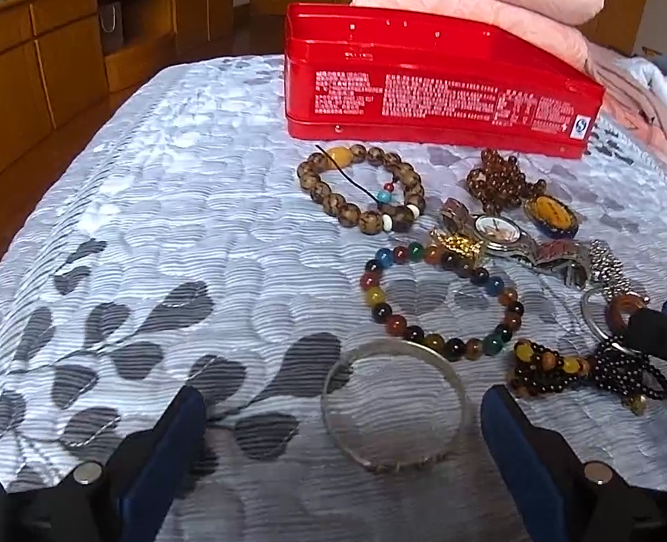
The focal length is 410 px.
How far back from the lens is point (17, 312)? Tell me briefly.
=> It's roughly 5.6 in from the lens.
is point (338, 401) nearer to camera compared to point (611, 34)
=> Yes
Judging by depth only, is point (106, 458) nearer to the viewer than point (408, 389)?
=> Yes
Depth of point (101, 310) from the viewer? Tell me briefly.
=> Somewhere near 5.8 in.
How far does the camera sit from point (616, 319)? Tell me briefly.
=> Close to 6.1 in.
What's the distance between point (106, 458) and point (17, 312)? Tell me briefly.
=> approx 3.6 in
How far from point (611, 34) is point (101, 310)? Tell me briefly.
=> Approximately 152.9 in.
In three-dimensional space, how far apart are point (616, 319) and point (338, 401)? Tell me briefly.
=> Around 5.3 in.
